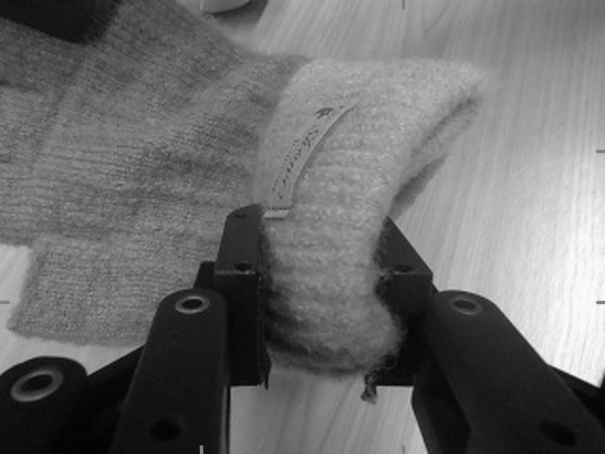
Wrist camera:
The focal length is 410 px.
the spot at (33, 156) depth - 11.0 cm
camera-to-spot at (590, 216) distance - 18.0 cm
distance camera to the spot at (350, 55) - 24.8 cm
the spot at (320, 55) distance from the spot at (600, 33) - 14.3 cm
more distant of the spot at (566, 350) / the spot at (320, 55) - The spot at (320, 55)
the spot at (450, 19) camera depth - 24.4 cm
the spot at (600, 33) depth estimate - 21.9 cm
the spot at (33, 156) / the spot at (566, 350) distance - 19.3 cm
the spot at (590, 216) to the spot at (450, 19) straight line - 13.6 cm
